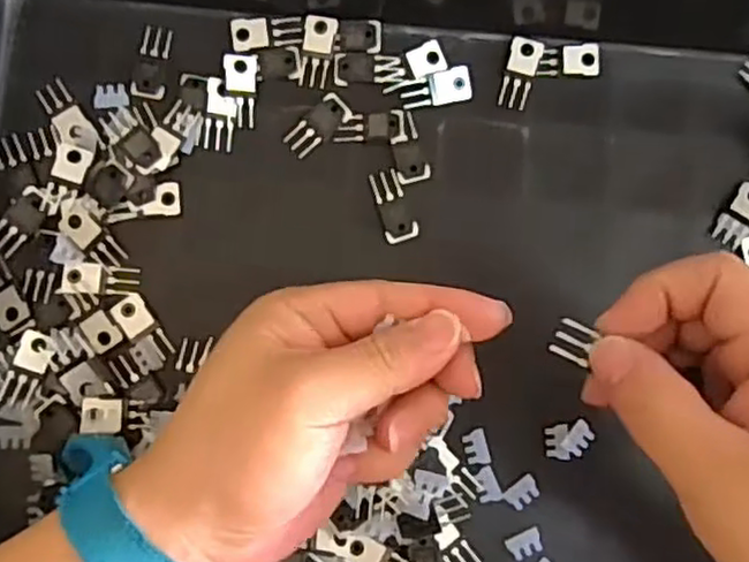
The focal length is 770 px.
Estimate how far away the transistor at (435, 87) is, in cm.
37.4
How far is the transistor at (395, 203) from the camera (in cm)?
37.0
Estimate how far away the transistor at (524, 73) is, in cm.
37.7
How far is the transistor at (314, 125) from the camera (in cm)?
37.2
